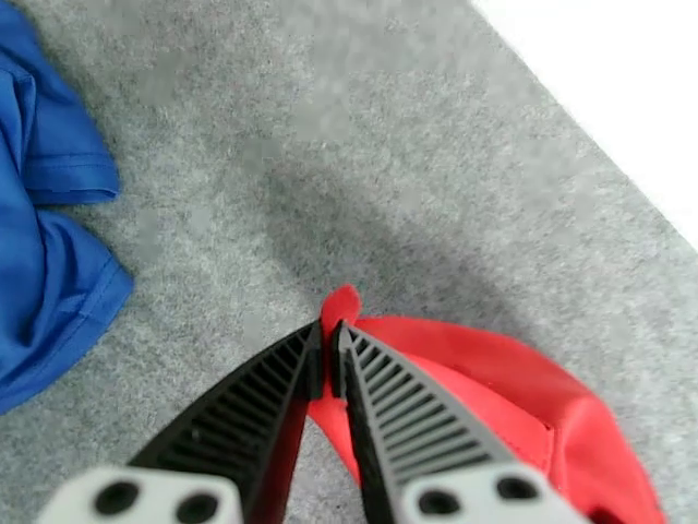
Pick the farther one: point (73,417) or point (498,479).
Point (73,417).
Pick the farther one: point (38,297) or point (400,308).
Point (400,308).
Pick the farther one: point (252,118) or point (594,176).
Point (594,176).
